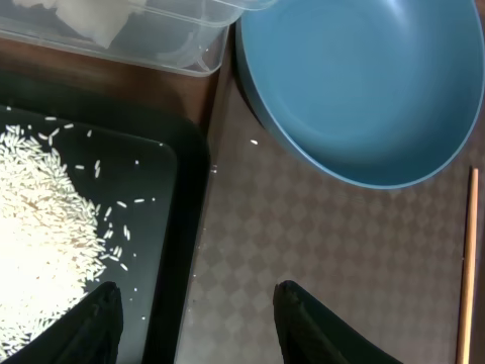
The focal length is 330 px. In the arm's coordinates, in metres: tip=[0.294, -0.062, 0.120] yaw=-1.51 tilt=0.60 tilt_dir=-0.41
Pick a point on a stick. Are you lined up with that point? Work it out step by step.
Stick: pixel (472, 203)
Going straight down, the gripper lands at: (135, 246)
Offset right in the image ≈ 0.304 m
Offset up in the image ≈ 0.032 m
Image right, in the arm's axes = (cos(yaw), sin(yaw)) = (cos(-1.51), sin(-1.51)) = (0.061, -0.998)
Image up, in the arm's axes = (-sin(yaw), cos(yaw)) = (0.998, 0.061)
Move = offset right × image right + offset up × image up = 0.304 × (0.061, -0.998) + 0.032 × (0.998, 0.061) = (0.050, -0.301) m
Goal = tip + move = (0.294, -0.062) + (0.050, -0.301) = (0.344, -0.363) m
Length of the move = √(0.050² + (-0.301)²) = 0.305 m
Lined up (within 0.02 m)? 0.305 ≥ 0.02, so no
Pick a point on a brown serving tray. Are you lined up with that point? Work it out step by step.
Brown serving tray: pixel (367, 244)
Going straight down, the gripper lands at: (135, 246)
Offset right in the image ≈ 0.188 m
Offset up in the image ≈ -0.002 m
Image right, in the arm's axes = (cos(yaw), sin(yaw)) = (cos(-1.51), sin(-1.51)) = (0.061, -0.998)
Image up, in the arm's axes = (-sin(yaw), cos(yaw)) = (0.998, 0.061)
Move = offset right × image right + offset up × image up = 0.188 × (0.061, -0.998) + (-0.002) × (0.998, 0.061) = (0.009, -0.188) m
Goal = tip + move = (0.294, -0.062) + (0.009, -0.188) = (0.303, -0.250) m
Length of the move = √(0.009² + (-0.188)²) = 0.188 m
Lined up (within 0.02 m)? 0.188 ≥ 0.02, so no
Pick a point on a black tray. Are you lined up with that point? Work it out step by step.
Black tray: pixel (149, 137)
Going straight down, the gripper lands at: (135, 246)
Offset right in the image ≈ 0.006 m
Offset up in the image ≈ 0.072 m
Image right, in the arm's axes = (cos(yaw), sin(yaw)) = (cos(-1.51), sin(-1.51)) = (0.061, -0.998)
Image up, in the arm's axes = (-sin(yaw), cos(yaw)) = (0.998, 0.061)
Move = offset right × image right + offset up × image up = 0.006 × (0.061, -0.998) + 0.072 × (0.998, 0.061) = (0.072, -0.002) m
Goal = tip + move = (0.294, -0.062) + (0.072, -0.002) = (0.366, -0.064) m
Length of the move = √(0.072² + (-0.002)²) = 0.072 m
Lined up (within 0.02 m)? 0.072 ≥ 0.02, so no
